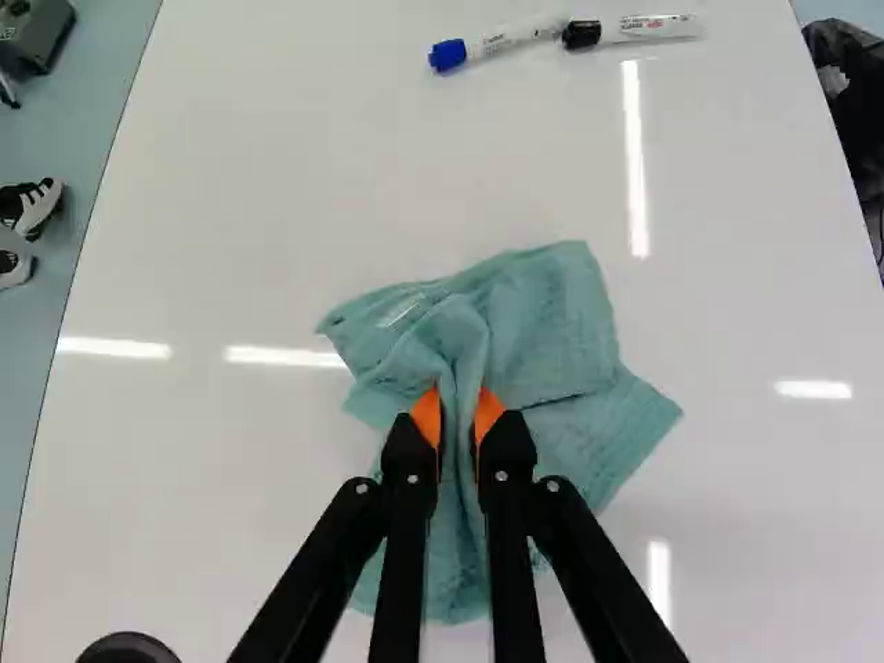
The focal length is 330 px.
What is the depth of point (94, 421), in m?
0.22
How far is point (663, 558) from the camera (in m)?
0.20
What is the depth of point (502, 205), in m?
0.25
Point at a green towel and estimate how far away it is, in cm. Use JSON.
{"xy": [520, 325], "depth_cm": 20.6}
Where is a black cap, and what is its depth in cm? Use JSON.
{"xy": [582, 33], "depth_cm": 26.4}
